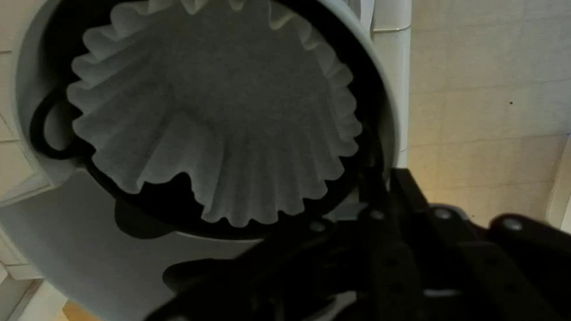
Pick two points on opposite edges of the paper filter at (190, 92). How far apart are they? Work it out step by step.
Actual size ≈ 11.4 cm
Edges: (86, 54), (354, 153)
Size in the image = √((354 − 86)² + (153 − 54)²) = 286 px
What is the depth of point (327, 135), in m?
0.209
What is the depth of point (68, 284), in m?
0.214
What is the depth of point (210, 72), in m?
0.215
